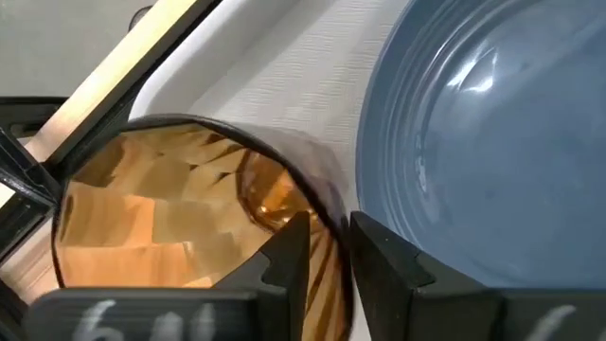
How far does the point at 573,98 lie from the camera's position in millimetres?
166

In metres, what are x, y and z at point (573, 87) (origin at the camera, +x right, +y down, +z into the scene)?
(0.146, -0.046, 0.165)

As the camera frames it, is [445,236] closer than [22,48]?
Yes

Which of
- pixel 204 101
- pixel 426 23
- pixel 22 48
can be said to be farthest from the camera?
pixel 22 48

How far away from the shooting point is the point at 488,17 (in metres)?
0.154

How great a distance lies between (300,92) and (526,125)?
130mm

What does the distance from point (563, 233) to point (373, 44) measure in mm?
160

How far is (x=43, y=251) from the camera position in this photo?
0.752 ft

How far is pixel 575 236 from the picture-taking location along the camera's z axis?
0.181 m

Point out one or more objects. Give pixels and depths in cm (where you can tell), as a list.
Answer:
- plate (492, 142): 17.1 cm
- amber cup (170, 208)

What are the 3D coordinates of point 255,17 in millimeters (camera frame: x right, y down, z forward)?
(-27, -85, 166)

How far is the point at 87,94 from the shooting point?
196 mm

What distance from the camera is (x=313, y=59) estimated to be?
181 millimetres

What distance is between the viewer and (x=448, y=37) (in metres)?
0.152

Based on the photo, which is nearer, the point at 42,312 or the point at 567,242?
the point at 42,312

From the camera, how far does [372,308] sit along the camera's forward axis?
0.081 m

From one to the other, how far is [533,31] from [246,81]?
0.161 m
